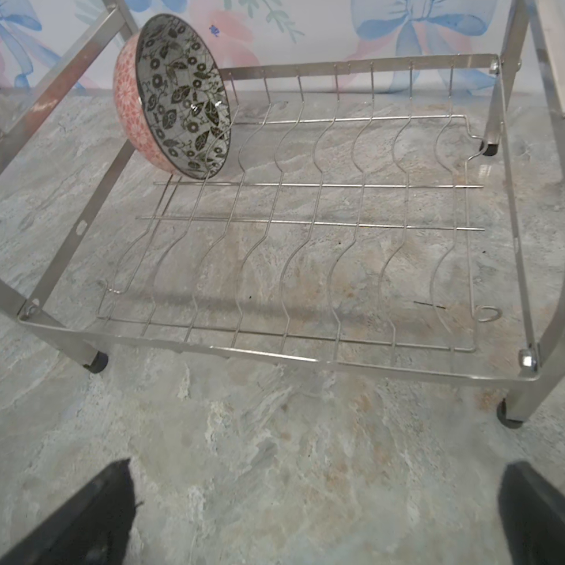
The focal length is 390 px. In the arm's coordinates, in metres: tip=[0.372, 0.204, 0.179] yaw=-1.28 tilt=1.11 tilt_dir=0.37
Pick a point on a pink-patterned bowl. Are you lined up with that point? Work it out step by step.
Pink-patterned bowl: pixel (168, 82)
Where the gripper would land if lowered straight down: (358, 527)
Gap right in the picture ≈ -0.137 m
Gap up in the picture ≈ 0.302 m
Picture right, in the arm's axes = (cos(yaw), sin(yaw)) = (cos(-1.28), sin(-1.28)) = (0.287, -0.958)
Picture up, in the arm's axes = (-sin(yaw), cos(yaw)) = (0.958, 0.287)
Move = gap right × picture right + gap up × picture up = -0.137 × (0.287, -0.958) + 0.302 × (0.958, 0.287) = (0.250, 0.218) m
New position = tip + move = (0.372, 0.204) + (0.250, 0.218) = (0.622, 0.422) m
Length of the move = √(0.250² + 0.218²) = 0.332 m
Lined up (within 0.02 m)? 0.332 ≥ 0.02, so no
